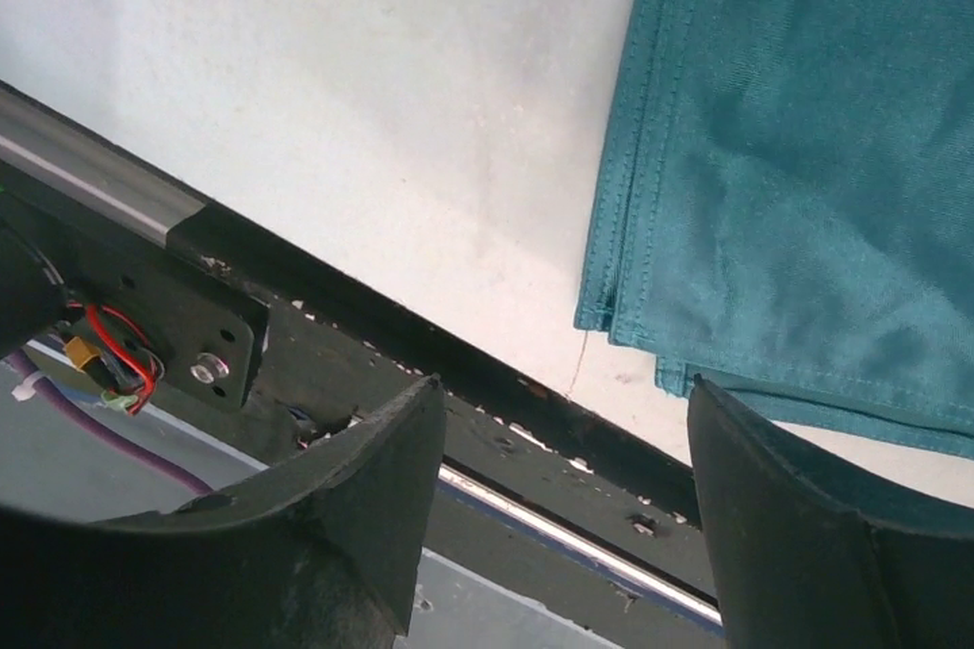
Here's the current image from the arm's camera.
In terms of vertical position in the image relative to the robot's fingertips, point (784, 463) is further down.
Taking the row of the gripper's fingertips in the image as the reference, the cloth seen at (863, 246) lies above it.
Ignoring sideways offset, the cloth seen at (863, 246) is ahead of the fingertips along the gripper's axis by 3 centimeters.
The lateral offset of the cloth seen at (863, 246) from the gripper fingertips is 8 centimeters right.
